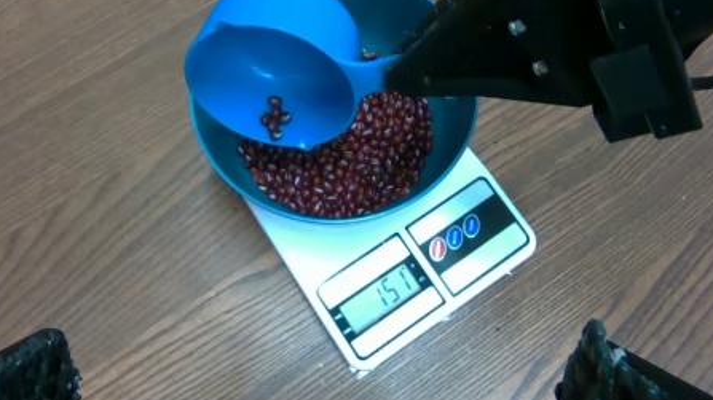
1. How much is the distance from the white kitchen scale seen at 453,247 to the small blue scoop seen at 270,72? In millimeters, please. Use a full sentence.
Taking depth into account, the white kitchen scale seen at 453,247 and the small blue scoop seen at 270,72 are 173 millimeters apart.
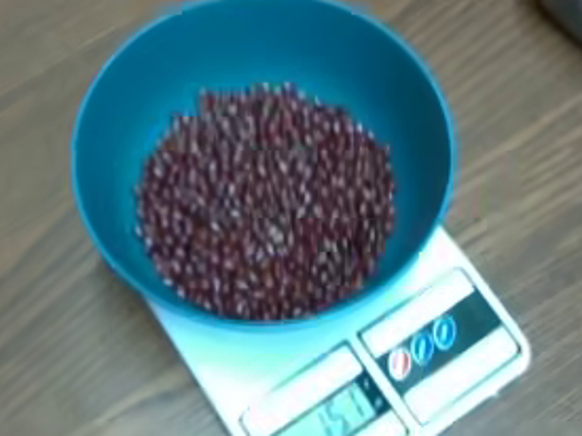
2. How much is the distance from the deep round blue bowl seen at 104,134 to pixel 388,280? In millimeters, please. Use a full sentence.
Taking depth into account, the deep round blue bowl seen at 104,134 and pixel 388,280 are 150 millimeters apart.
